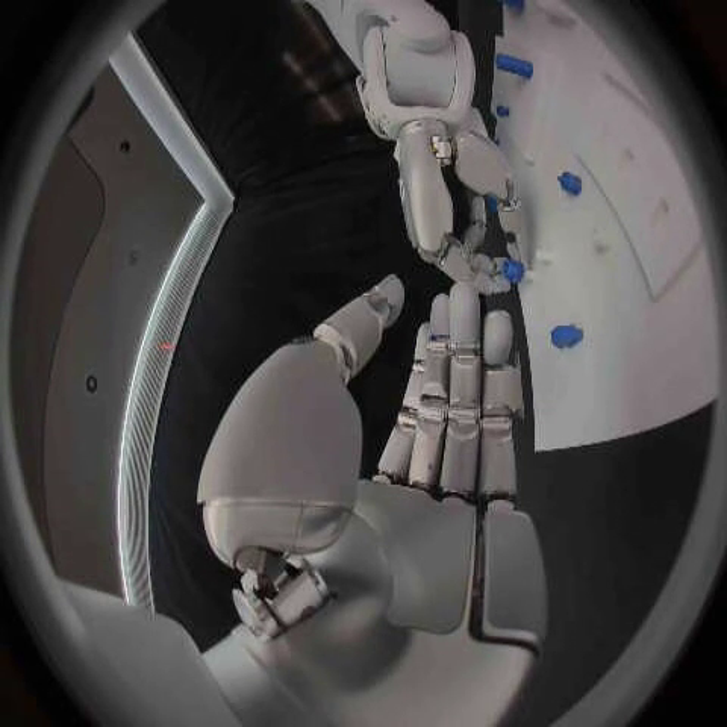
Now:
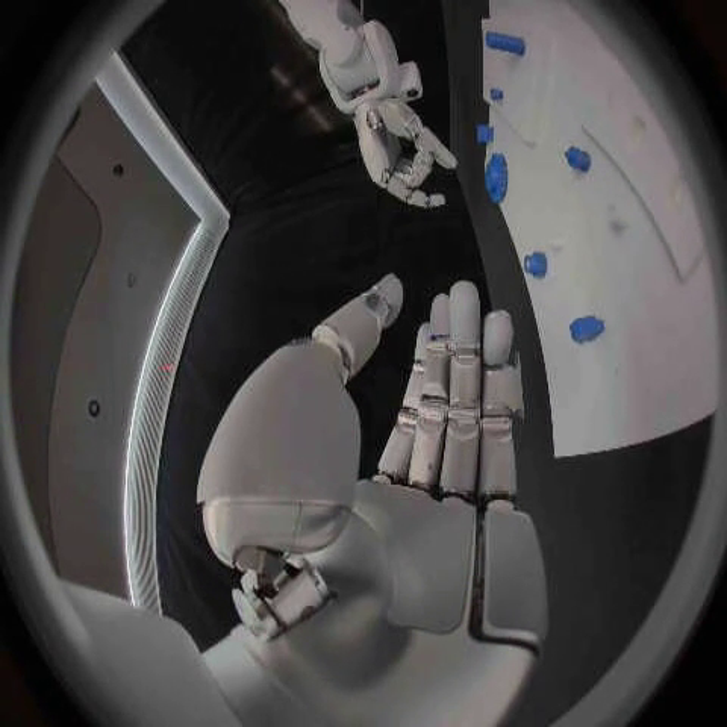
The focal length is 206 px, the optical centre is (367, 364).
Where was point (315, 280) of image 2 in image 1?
[317, 270]
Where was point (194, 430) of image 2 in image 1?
[190, 411]
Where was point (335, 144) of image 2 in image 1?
[343, 135]
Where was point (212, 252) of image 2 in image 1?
[215, 233]
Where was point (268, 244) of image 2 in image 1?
[271, 230]
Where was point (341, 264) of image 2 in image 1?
[343, 255]
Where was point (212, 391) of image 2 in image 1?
[210, 372]
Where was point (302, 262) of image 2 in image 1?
[304, 251]
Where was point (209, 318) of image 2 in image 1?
[209, 300]
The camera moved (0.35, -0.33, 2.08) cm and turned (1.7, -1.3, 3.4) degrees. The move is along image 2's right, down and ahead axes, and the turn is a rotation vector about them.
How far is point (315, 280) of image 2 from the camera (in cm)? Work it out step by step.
Same point in image 1: (317, 270)
Lens distortion: too large to triangulate
Estimated depth ≈ 85.6 cm
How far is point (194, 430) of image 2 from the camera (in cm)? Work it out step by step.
Same point in image 1: (190, 411)
Lens distortion: too large to triangulate
Estimated depth ≈ 86.9 cm
